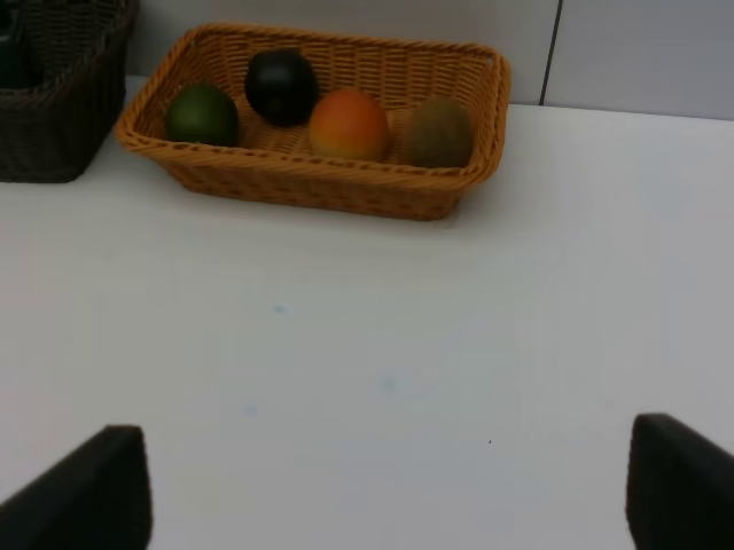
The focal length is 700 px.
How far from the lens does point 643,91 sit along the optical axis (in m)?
0.64

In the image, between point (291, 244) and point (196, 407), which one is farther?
point (291, 244)

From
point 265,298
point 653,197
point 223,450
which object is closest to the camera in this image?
point 223,450

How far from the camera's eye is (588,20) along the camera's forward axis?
0.60 metres

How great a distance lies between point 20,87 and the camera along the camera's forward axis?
574 mm

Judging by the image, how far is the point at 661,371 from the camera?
45.2 cm

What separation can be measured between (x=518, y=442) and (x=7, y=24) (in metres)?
0.51

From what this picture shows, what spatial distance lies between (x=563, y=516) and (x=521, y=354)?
0.363ft

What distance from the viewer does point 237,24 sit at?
658mm

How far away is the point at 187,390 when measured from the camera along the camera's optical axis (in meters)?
0.45

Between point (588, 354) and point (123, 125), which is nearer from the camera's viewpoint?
point (588, 354)

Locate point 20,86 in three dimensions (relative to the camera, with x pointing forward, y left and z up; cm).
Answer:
(57.3, 28.4, 15.5)

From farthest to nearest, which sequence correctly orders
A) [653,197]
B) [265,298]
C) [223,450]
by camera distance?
[653,197]
[265,298]
[223,450]

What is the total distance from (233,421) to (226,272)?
0.423 feet

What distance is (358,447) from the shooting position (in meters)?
0.42

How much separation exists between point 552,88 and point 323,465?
0.42 metres

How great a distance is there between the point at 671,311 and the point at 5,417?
44.0 cm

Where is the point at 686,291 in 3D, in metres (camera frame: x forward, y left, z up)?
(0.498, -0.224, -0.010)

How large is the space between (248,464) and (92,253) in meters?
0.23

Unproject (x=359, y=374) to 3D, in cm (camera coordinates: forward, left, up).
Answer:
(45.3, 0.7, -6.3)

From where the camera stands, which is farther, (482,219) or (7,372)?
(482,219)

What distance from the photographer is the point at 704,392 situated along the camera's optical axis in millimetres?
441

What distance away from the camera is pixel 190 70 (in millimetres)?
632
